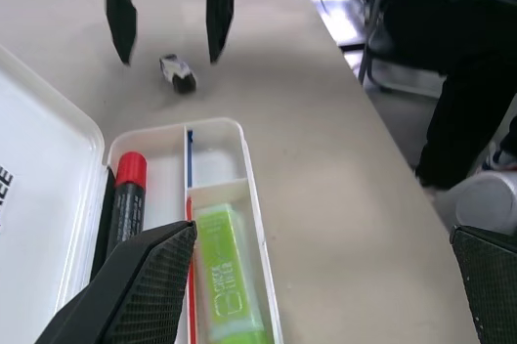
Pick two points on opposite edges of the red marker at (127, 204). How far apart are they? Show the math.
True size ≈ 1.6 cm
Edges: (114, 203), (144, 207)
Size in the image = sqrt((144 - 114)^2 + (207 - 203)^2) = 30 px
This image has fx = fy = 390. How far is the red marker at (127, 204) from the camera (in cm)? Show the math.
Depth = focal length * true size / size in the image = 390 * 1.6 / 30 = 20.8 cm
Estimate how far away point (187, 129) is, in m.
0.267
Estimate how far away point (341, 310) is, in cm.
18.8
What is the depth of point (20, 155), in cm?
18.6
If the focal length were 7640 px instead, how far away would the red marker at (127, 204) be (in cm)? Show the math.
Depth = focal length * true size / size in the image = 7640 * 1.6 / 30 = 407.5 cm
